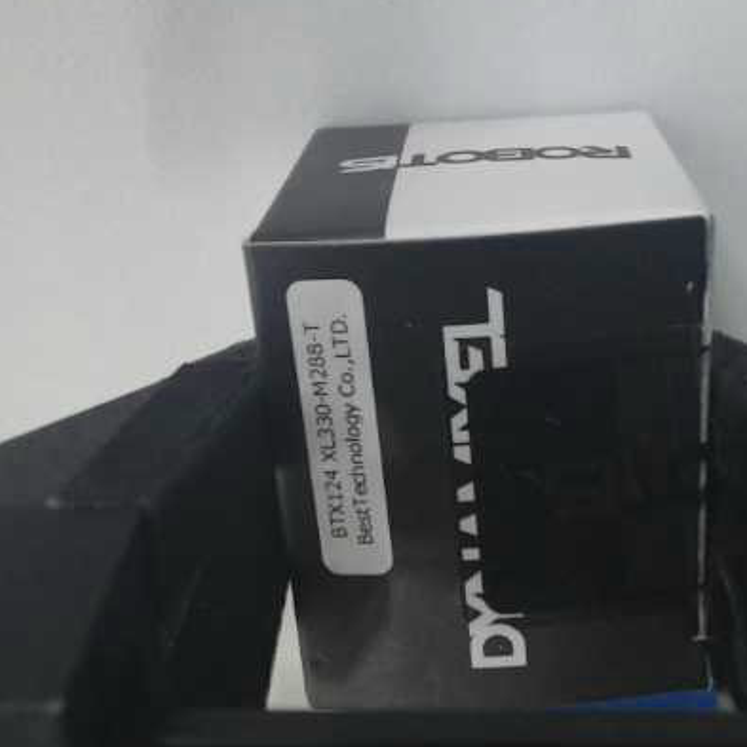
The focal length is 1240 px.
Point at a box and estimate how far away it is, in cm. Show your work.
Location: (481, 291)
Edge pixels: (272, 425), (706, 402)
Size in the image = sqrt((706 - 272)^2 + (425 - 402)^2) = 435 px
True size ≈ 4.6 cm
Distance = focal length * true size / size in the image = 1240 * 4.6 / 435 = 13.1 cm
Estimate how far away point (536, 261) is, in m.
0.126
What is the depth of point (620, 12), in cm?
16.9
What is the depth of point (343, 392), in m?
0.131
